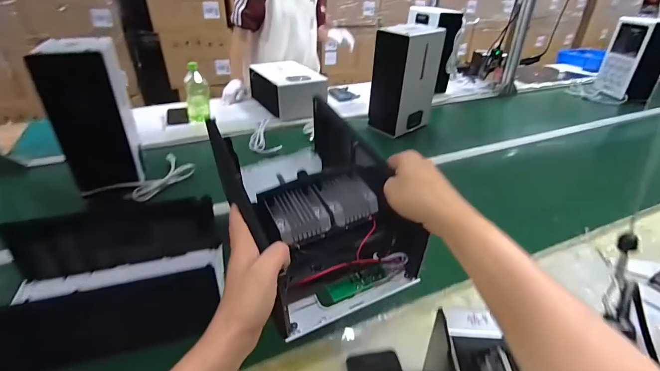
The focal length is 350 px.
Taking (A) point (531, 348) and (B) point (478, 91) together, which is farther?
(B) point (478, 91)

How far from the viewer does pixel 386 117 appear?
48.20 inches

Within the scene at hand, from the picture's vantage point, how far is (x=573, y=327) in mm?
241

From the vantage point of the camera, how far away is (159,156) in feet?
3.740

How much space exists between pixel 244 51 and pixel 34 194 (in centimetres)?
91.3

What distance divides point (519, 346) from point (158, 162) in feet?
3.669

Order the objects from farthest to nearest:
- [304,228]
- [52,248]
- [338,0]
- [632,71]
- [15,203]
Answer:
[338,0] → [632,71] → [15,203] → [52,248] → [304,228]

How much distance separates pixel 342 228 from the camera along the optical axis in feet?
1.483

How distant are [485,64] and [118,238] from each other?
5.530 feet

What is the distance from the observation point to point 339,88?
1.629 metres

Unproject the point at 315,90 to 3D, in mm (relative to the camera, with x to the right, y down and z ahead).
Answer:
(-53, -354, 1307)

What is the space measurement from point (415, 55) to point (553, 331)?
3.342 feet

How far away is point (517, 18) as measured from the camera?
152.5 cm

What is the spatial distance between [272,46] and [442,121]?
2.760 ft

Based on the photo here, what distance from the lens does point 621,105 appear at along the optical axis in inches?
66.09

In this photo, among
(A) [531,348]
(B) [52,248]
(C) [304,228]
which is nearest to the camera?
(A) [531,348]

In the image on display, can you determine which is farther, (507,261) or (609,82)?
(609,82)

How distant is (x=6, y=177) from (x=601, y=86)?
2401 millimetres

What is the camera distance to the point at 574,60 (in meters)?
2.307

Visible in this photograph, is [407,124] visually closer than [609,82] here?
Yes

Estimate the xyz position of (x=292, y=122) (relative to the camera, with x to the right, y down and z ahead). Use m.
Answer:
(-0.137, -0.233, 1.293)

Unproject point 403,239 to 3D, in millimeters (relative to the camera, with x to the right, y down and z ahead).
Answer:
(101, 75, 485)

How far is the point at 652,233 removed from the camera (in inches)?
29.77
